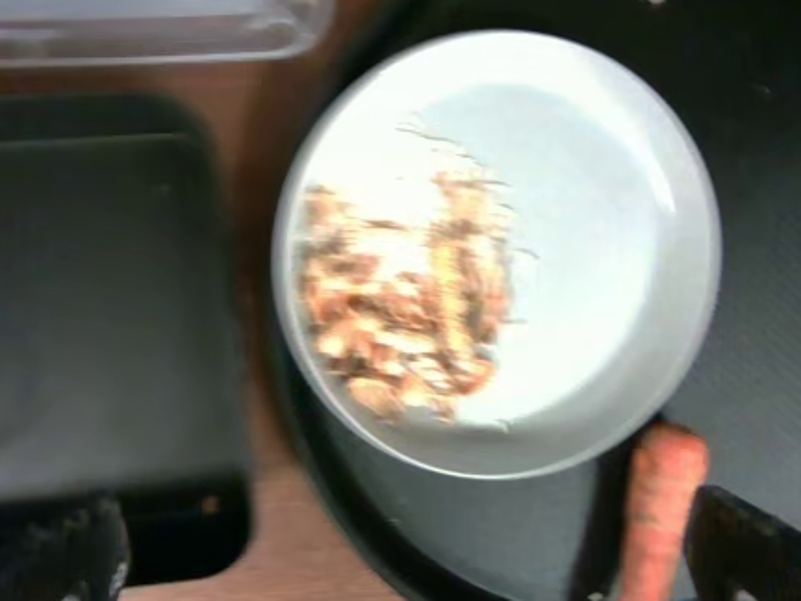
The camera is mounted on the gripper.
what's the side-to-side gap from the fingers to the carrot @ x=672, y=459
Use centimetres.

11.6 cm right

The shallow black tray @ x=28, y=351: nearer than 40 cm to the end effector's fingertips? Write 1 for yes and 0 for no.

1

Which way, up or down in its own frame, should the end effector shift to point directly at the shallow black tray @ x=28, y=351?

down

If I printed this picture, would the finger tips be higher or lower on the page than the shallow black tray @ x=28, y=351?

lower

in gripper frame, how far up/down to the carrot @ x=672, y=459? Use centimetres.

10.5 cm down

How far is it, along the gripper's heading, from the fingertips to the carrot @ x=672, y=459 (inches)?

5.5 in

